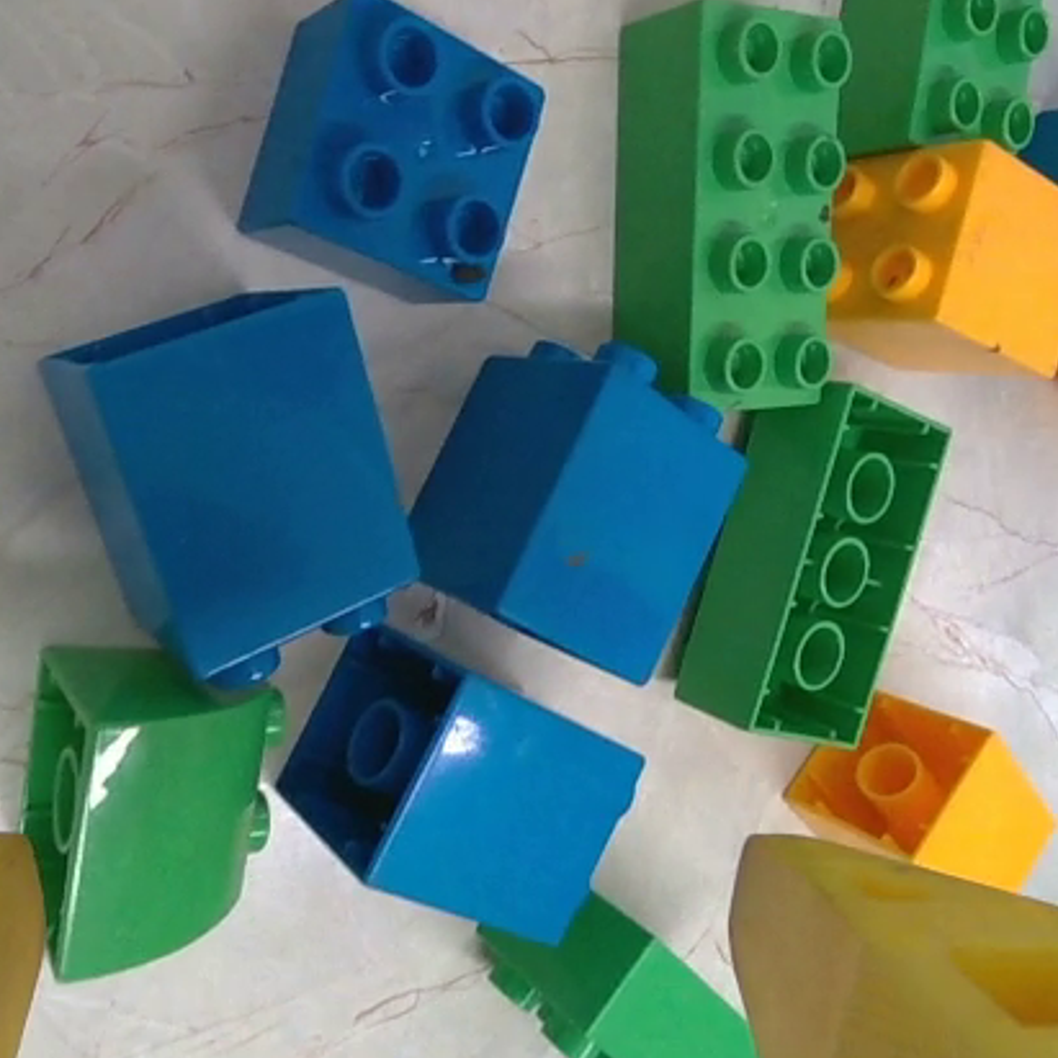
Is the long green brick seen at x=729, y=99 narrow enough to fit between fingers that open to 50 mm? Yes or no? yes
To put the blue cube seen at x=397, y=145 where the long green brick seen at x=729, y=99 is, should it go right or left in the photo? right
